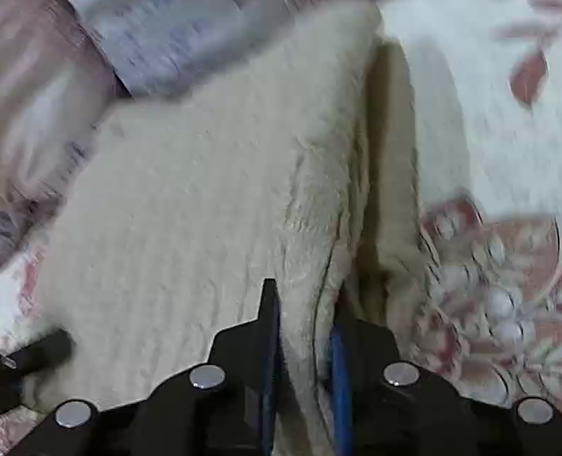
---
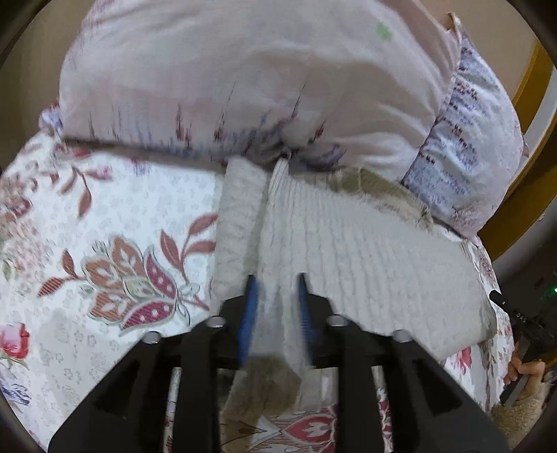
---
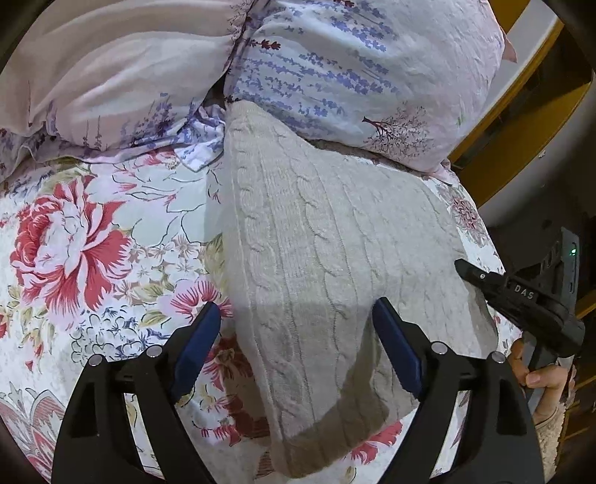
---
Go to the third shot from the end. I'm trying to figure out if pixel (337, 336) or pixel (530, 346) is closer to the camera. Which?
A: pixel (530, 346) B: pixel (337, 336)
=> B
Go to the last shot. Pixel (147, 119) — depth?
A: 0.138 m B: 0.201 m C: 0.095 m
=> A
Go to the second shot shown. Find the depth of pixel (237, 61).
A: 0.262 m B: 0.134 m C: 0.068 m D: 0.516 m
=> B
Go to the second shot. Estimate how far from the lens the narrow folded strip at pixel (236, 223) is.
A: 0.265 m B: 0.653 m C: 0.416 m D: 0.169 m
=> D
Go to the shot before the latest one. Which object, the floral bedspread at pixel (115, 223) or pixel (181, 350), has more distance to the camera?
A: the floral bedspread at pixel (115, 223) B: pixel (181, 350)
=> A
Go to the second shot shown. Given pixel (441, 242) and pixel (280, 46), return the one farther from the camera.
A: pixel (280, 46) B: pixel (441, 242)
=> B
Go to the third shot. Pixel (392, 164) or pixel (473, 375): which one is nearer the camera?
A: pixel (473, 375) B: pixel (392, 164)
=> A
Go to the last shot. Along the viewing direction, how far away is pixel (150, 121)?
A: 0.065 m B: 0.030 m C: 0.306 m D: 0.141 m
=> D
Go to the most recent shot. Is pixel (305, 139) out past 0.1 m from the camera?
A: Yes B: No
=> A
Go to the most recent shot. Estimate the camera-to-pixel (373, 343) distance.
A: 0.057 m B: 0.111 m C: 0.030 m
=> B
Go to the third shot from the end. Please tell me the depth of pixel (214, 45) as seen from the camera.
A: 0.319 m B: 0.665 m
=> A
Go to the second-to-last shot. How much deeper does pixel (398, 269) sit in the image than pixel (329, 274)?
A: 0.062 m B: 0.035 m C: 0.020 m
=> B
